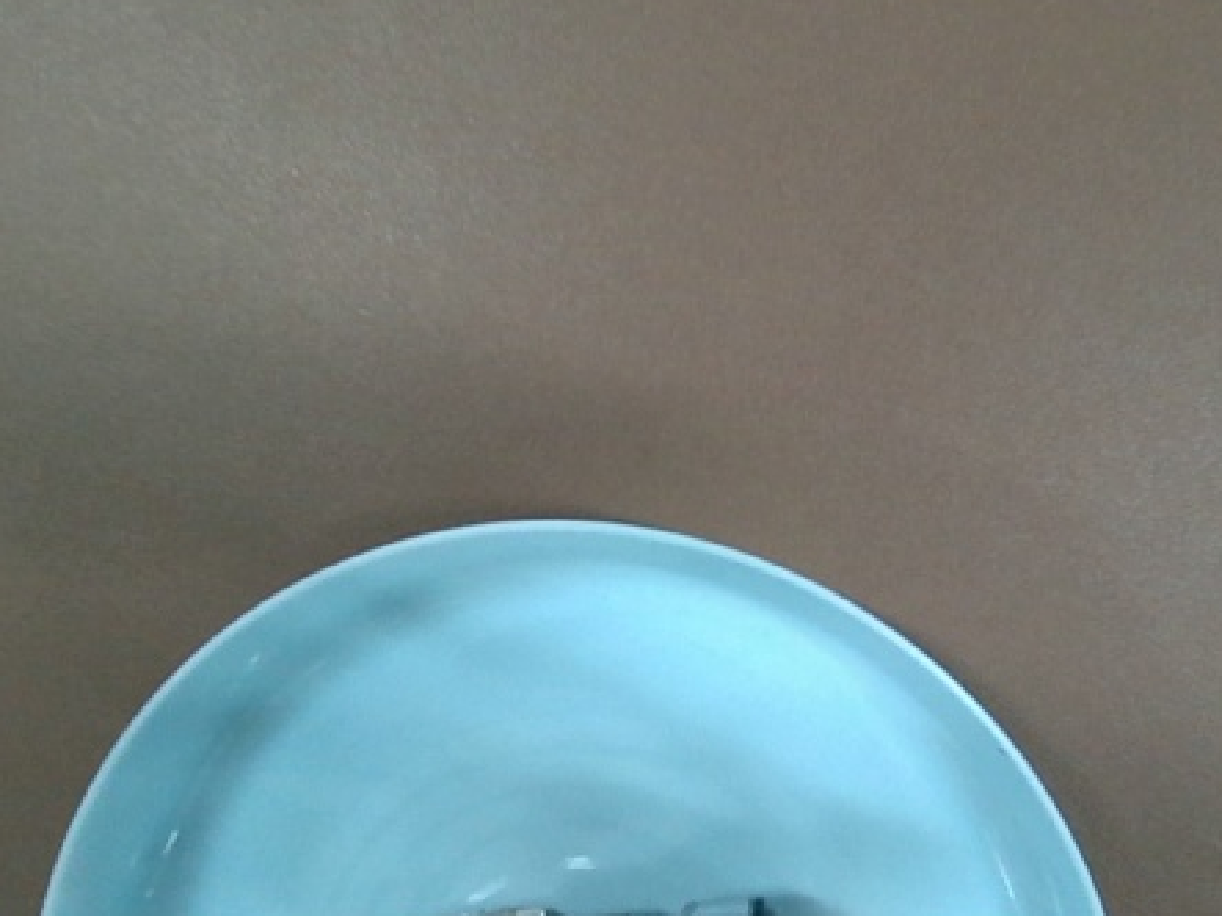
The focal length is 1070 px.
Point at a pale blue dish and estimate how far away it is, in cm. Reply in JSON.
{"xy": [575, 715], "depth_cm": 18.9}
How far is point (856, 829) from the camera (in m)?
0.186
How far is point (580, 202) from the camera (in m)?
0.183
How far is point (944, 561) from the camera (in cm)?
18.4
